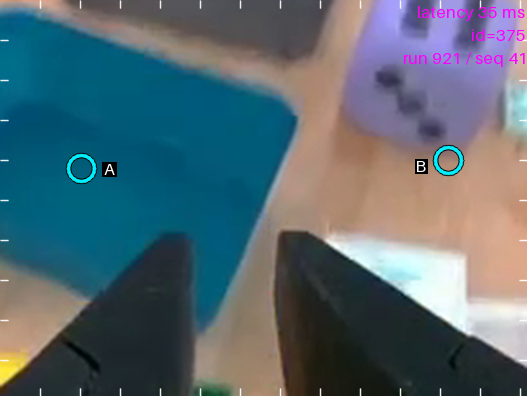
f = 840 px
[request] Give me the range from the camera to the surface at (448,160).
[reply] 50.9 centimetres
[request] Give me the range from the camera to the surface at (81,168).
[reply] 47.4 centimetres
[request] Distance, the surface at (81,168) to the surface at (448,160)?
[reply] 21.6 centimetres
